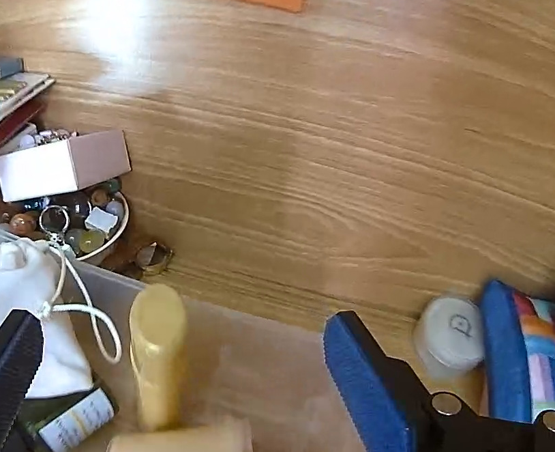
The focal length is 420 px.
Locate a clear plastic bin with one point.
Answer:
(307, 445)

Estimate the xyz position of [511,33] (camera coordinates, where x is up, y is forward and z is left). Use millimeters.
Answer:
(111, 211, -150)

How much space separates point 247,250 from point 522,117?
23.1 centimetres

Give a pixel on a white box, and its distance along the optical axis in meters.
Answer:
(62, 165), 0.234 meters

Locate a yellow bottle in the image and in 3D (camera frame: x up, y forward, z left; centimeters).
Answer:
(157,356), at (-5.3, 15.9, 4.6)

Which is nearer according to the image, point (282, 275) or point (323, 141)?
point (323, 141)

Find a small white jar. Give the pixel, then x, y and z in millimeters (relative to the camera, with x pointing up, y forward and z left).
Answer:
[451, 332], at (-80, 299, -137)

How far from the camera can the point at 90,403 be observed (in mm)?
190

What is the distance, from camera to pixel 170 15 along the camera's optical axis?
240mm

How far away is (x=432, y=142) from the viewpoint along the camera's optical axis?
0.26 m

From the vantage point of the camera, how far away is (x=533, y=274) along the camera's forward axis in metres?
0.30

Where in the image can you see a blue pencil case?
(522, 370)

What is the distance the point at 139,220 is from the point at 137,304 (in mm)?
177

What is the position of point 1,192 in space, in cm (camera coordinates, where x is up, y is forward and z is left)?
(2.5, 26.8, 20.6)

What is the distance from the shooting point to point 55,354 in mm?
182

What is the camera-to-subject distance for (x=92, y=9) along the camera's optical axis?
241mm

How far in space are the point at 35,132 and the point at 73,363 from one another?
0.635ft

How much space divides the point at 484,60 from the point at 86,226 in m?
0.29

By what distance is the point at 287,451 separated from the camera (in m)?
0.23

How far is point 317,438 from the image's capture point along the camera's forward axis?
24.0 cm

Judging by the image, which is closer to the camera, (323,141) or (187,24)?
(187,24)

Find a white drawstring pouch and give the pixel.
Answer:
[7, 303]

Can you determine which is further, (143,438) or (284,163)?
(284,163)
